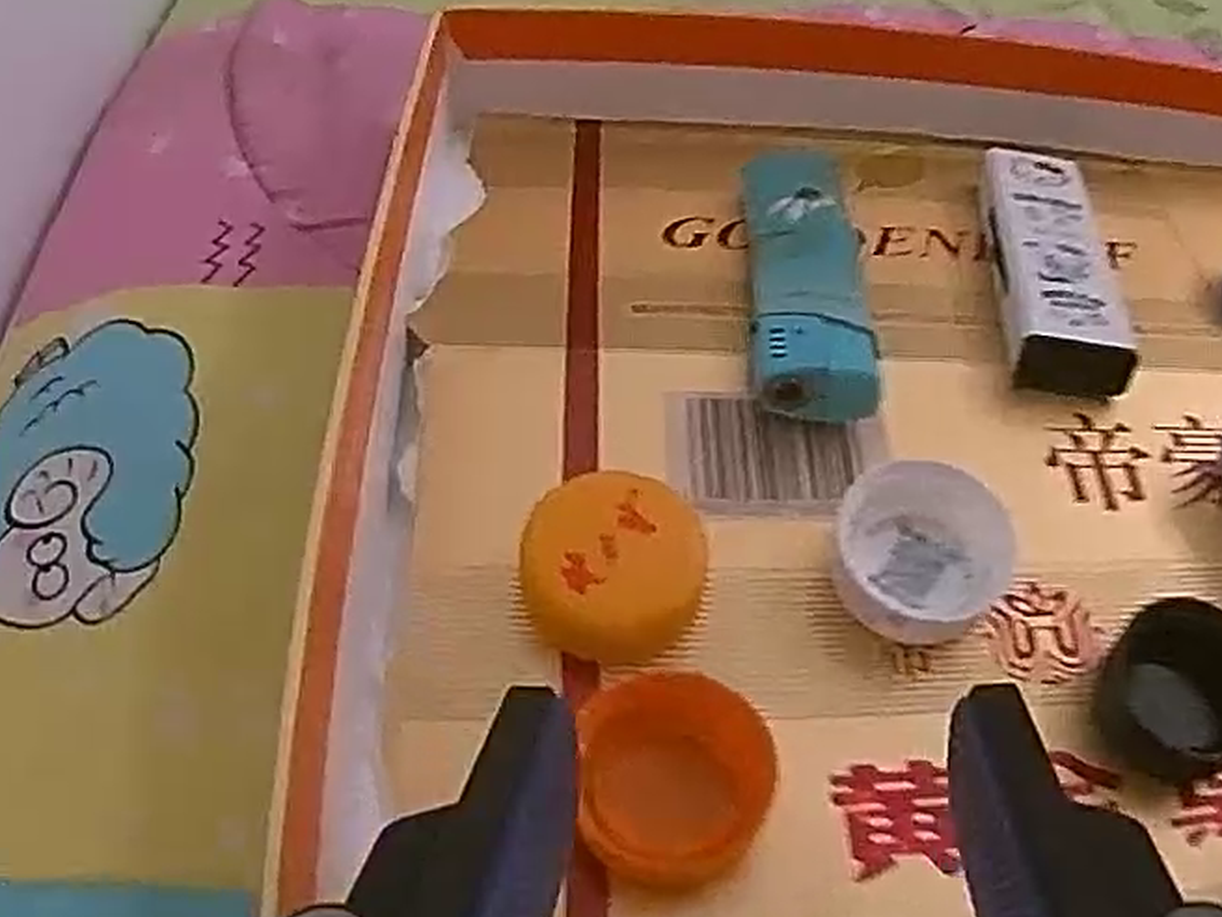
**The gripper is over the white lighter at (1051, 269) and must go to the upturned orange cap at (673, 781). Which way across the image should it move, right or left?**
left

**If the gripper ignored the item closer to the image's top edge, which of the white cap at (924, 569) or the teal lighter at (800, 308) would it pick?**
the white cap

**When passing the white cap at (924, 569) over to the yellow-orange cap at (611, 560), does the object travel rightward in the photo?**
no

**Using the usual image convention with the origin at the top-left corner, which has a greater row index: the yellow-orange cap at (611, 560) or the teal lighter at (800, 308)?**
the yellow-orange cap

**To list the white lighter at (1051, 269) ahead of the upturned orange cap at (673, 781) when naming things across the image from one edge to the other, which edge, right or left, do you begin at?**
right

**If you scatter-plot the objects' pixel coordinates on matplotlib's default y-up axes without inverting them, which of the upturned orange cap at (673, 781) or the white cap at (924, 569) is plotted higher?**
the upturned orange cap

